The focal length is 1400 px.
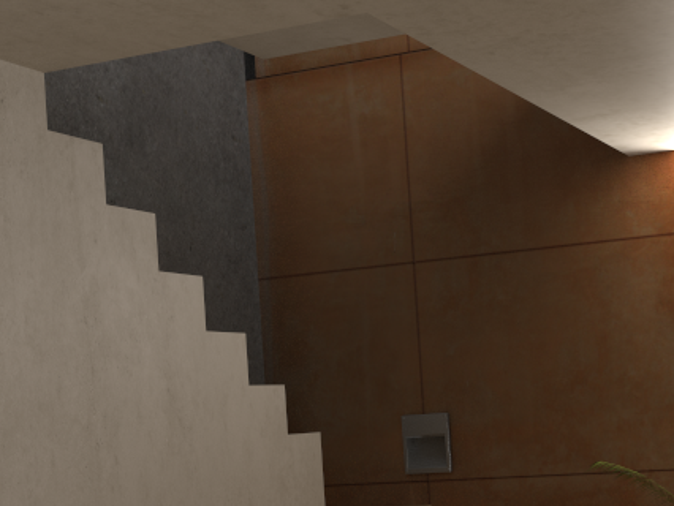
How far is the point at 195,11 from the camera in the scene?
3.55 metres

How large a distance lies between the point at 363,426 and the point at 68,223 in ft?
8.31

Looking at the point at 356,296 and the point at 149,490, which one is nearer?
the point at 149,490

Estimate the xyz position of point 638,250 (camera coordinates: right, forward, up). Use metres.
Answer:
(1.25, 5.78, 0.01)

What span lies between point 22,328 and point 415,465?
2.70 m

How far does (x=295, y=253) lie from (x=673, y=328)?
180 cm

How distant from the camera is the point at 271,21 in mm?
3653

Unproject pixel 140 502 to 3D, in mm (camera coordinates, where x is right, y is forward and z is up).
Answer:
(-588, 4206, -745)

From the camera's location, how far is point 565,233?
5933mm

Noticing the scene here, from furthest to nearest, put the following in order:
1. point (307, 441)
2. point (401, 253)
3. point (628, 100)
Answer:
1. point (401, 253)
2. point (307, 441)
3. point (628, 100)

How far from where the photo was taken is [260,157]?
6636 mm

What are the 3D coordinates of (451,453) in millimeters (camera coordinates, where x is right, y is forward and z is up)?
(500, 6085, -875)

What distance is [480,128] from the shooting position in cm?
615

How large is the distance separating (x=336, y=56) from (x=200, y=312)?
231 cm

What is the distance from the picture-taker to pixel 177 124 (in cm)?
614

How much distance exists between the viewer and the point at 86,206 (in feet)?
13.6

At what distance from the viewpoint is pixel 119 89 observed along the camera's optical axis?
5788 mm

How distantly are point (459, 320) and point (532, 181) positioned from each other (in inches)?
26.8

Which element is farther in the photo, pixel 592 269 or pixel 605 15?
pixel 592 269

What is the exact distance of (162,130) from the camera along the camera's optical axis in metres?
6.03

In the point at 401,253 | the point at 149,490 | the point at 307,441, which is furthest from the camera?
the point at 401,253

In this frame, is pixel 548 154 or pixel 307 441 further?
pixel 548 154

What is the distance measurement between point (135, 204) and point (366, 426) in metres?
1.44
